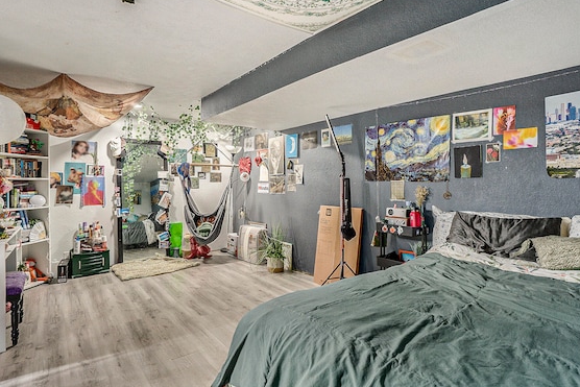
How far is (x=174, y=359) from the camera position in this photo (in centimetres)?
224

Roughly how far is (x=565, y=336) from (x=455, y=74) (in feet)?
6.06

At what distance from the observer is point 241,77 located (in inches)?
129

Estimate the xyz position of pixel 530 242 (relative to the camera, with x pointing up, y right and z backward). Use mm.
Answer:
(-329, 1625, -2107)

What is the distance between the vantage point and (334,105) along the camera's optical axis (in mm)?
3226

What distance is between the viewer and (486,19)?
1.52 meters

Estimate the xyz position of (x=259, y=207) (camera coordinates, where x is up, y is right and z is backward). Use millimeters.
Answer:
(-219, -509, -5197)

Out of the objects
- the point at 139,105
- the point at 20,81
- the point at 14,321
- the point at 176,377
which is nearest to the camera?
the point at 176,377

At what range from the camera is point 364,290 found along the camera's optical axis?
164cm

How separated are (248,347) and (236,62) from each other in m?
2.47

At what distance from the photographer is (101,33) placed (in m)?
2.36

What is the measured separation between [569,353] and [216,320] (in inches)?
97.9

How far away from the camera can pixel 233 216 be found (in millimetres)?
5856

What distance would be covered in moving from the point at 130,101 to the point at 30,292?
2.48m

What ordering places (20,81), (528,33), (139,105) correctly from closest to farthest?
(528,33)
(20,81)
(139,105)

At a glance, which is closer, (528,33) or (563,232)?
(528,33)

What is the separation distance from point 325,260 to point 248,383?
2.56 meters

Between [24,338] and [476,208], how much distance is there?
388cm

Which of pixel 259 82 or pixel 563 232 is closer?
pixel 563 232

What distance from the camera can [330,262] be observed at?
3753mm

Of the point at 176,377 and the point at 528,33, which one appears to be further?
the point at 176,377

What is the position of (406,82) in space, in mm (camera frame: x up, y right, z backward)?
(899, 944, -2496)

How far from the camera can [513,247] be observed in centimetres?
217
